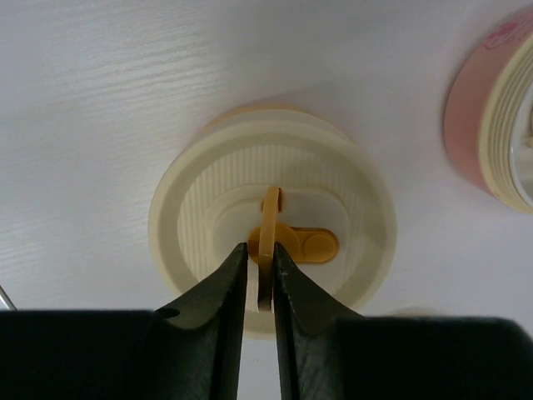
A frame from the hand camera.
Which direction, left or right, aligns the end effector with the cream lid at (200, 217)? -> left
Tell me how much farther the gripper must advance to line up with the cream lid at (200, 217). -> 0.9 cm
